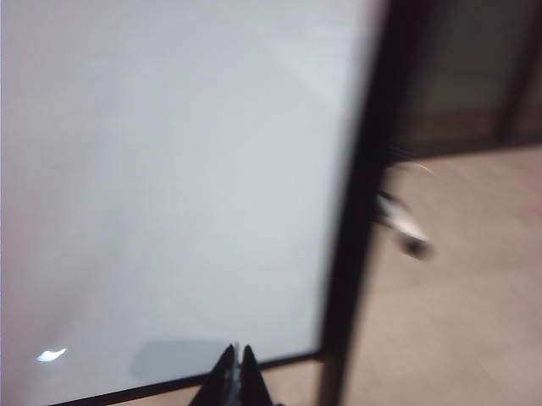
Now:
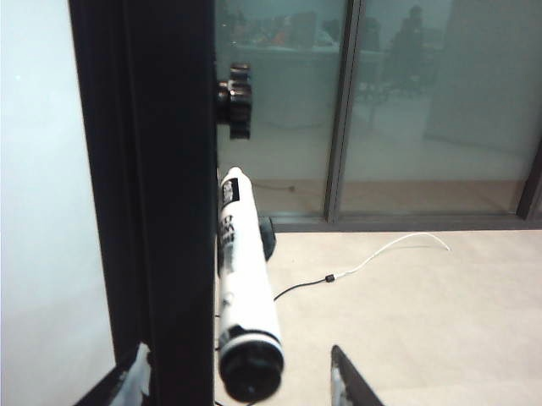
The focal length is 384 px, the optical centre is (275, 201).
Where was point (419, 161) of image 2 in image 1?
hidden
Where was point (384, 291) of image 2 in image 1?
hidden
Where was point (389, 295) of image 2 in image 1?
hidden
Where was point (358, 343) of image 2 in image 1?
hidden
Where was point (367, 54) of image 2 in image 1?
out of view
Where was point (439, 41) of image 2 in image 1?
out of view
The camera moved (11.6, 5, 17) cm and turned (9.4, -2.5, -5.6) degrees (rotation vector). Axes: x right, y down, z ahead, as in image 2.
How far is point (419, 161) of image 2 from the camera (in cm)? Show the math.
Same point in image 1: hidden, so can't triangulate
Estimated depth: about 179.3 cm
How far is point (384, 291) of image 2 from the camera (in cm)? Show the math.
Same point in image 1: hidden, so can't triangulate
Estimated depth: about 154.9 cm
